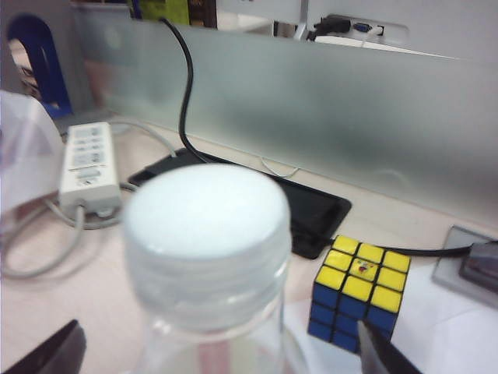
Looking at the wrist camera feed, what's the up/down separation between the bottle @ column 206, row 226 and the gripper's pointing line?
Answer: 3.5 centimetres up
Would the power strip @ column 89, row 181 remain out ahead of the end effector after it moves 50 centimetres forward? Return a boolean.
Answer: False
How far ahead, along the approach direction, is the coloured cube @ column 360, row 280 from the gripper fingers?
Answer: About 11.5 centimetres
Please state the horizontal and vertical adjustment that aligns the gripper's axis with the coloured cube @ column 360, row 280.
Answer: 8.1 centimetres to the right / 10.2 centimetres down
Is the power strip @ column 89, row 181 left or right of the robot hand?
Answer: Left
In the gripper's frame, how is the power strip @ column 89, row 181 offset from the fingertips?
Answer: 17.0 centimetres to the left / 11.0 centimetres down / 25.7 centimetres forward
